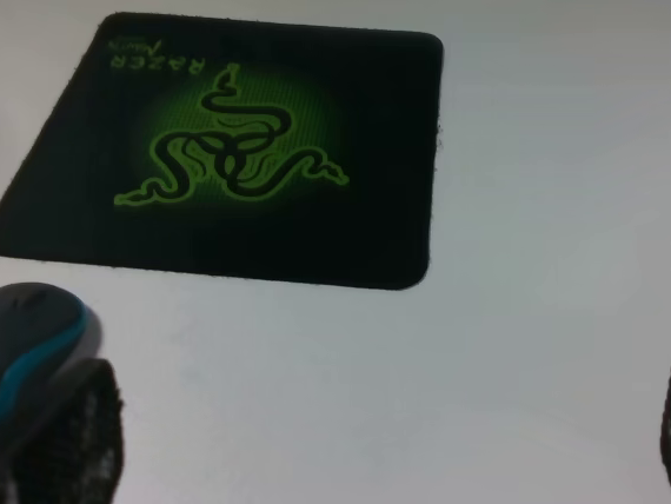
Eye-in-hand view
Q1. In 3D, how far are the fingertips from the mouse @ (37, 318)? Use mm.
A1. Around 319 mm.

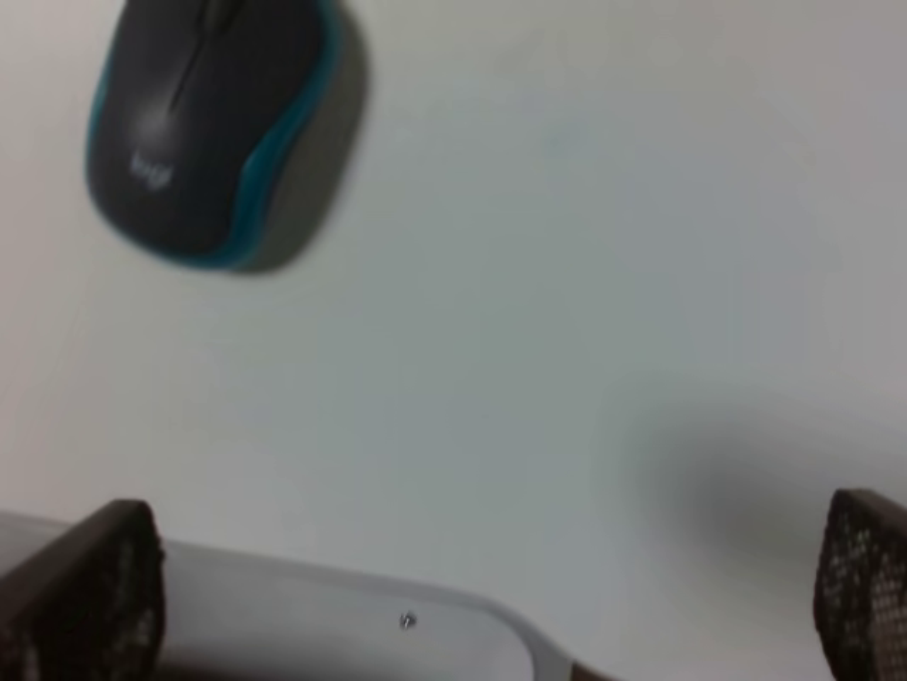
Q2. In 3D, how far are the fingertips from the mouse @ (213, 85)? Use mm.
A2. Around 164 mm.

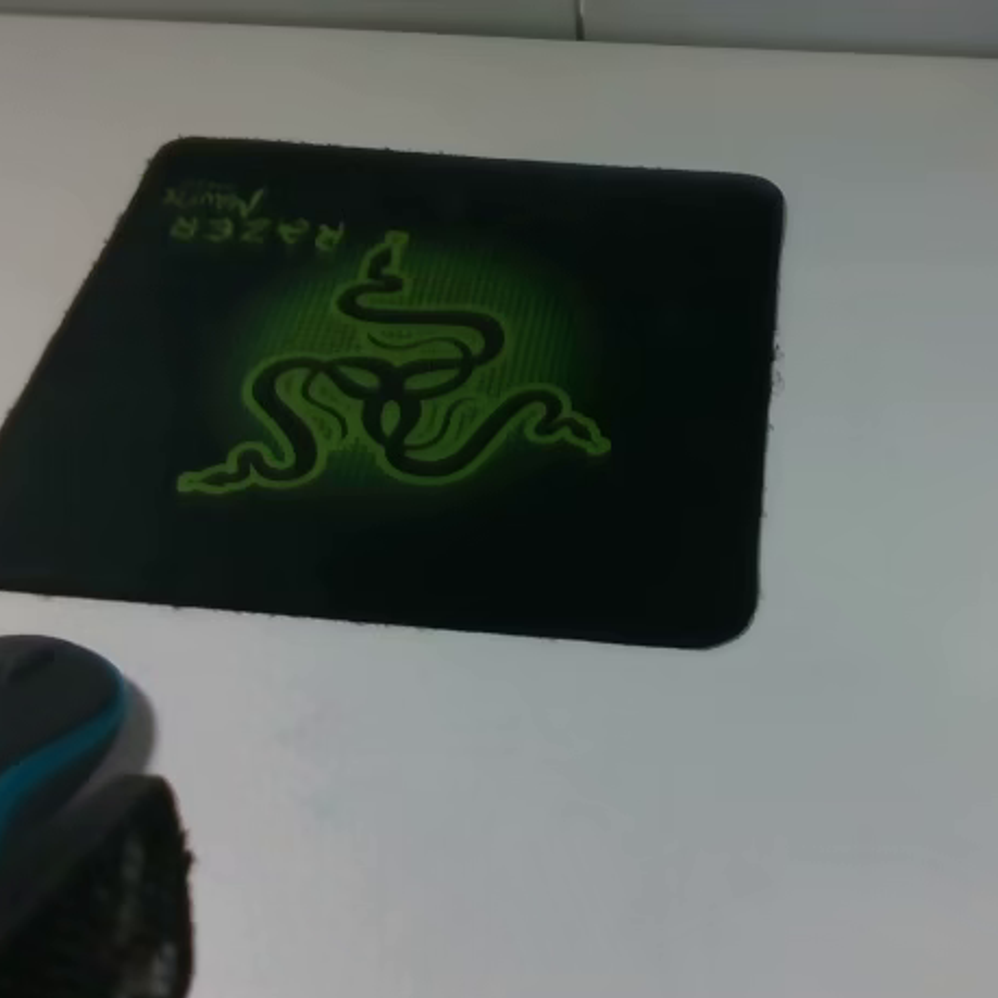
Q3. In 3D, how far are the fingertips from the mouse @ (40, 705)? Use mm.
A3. Around 318 mm.

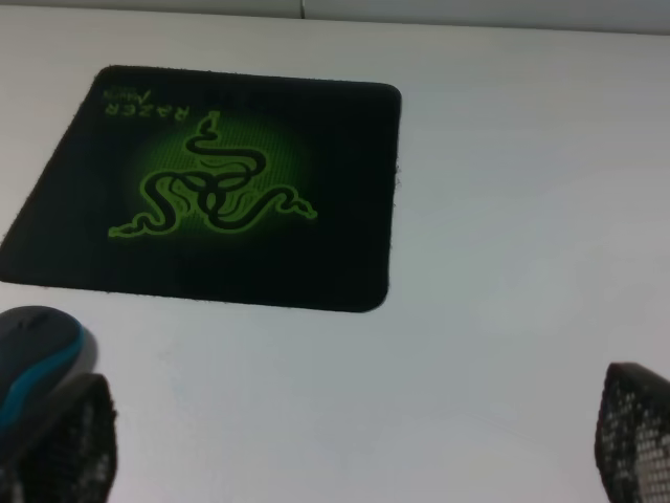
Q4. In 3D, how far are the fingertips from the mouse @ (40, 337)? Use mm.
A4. Around 319 mm.

